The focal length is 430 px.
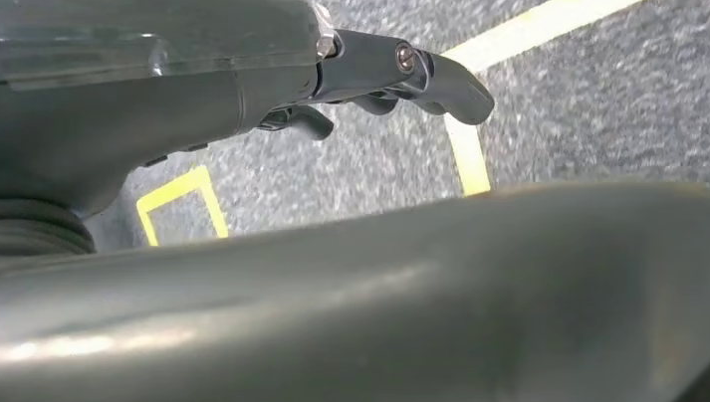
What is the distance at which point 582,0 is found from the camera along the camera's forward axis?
17.9cm

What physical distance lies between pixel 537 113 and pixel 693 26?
6.6 centimetres

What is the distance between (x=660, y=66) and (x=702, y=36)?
16mm

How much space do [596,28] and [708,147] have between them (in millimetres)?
66

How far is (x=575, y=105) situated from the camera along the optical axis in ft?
0.628

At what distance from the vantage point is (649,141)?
17.5 cm

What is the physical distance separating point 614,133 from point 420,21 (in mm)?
112

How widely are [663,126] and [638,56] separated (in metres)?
0.031

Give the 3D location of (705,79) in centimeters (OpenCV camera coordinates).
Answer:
(13.5, -4.7, 15.9)

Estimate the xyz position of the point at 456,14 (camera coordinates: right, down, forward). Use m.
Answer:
(0.051, -0.093, 0.216)

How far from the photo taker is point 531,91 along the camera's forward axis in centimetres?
20.2

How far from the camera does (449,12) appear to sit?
0.716ft

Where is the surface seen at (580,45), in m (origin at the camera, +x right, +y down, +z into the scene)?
(0.098, -0.068, 0.185)

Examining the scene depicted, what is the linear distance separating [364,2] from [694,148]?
18.0 cm

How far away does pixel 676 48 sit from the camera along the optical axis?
0.163 m

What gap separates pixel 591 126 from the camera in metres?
0.189

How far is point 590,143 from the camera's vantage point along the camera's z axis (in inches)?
7.53

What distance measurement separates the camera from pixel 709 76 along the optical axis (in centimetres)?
15.8
